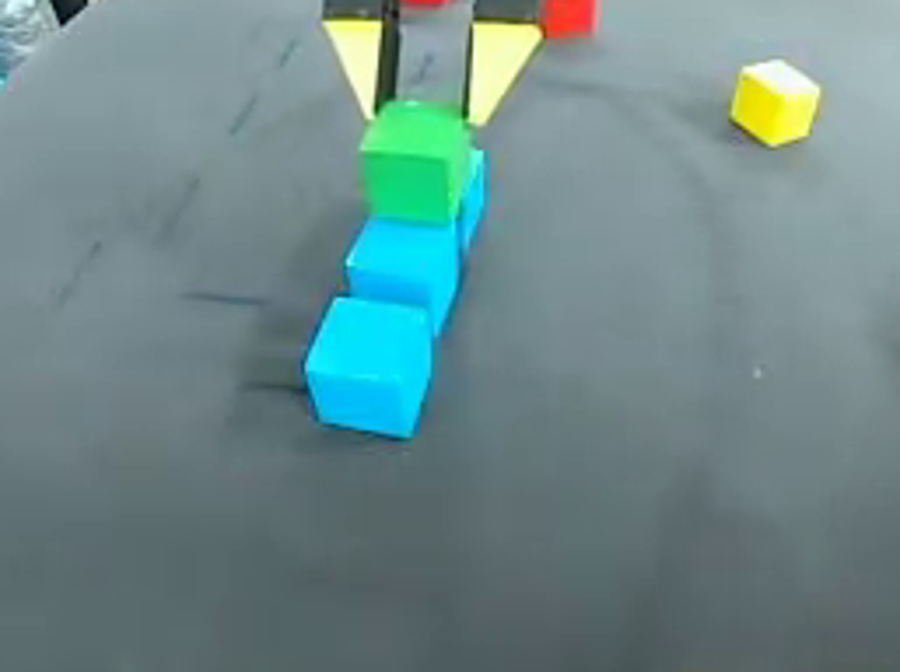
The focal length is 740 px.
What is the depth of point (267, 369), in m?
0.25
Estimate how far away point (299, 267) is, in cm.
27.5
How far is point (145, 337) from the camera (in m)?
0.26
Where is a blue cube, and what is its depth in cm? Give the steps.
Position in the image: (365, 358)
Edges: (356, 430), (381, 303)
Apparent size = sqrt((381 - 356)^2 + (430 - 303)^2) = 129 px
Actual size ≈ 4.0 cm
Distance = focal length * actual size / apparent size = 740 * 4.0 / 129 = 22.9 cm
